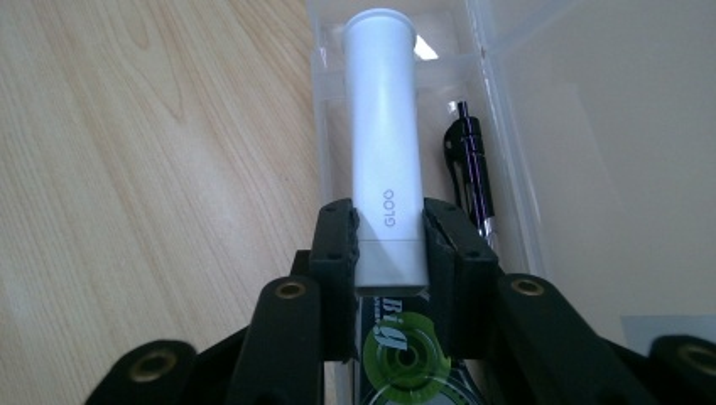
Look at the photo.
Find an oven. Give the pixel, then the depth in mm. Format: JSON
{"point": null, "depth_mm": null}
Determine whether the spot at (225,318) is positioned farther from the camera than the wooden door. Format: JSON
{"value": null}
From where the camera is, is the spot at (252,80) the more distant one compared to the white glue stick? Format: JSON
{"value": true}
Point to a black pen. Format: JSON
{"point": [471, 164]}
